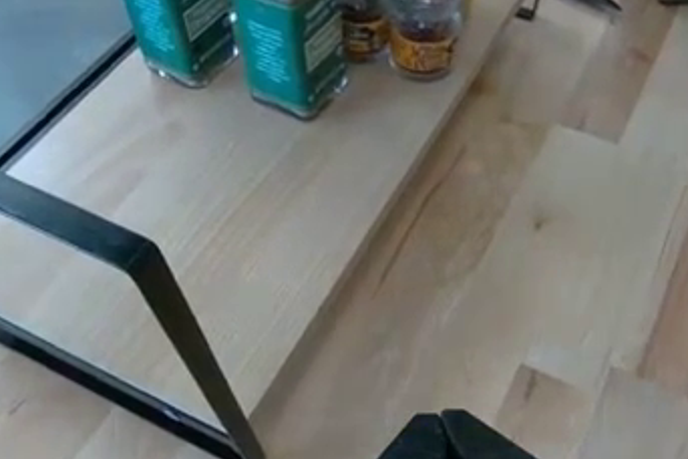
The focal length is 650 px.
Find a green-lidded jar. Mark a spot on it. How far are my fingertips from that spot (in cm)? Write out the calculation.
Where the fingertips would meet: at (432, 442), depth ≈ 11.0 cm
Green-lidded jar: at (280, 81), depth ≈ 35.7 cm
Ahead = object depth − fingertip depth = 35.7 − 11.0 = 24.7 cm
Right of the fingertips ≈ -6.0 cm
Down from the fingertips ≈ -15.4 cm
Distance = √(ahead² + right² + down²) = √(24.7² + (-6.0)² + (-15.4)²) = 29.7 cm
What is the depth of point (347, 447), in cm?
32.2
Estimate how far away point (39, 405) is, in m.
0.33
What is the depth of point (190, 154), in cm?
35.9
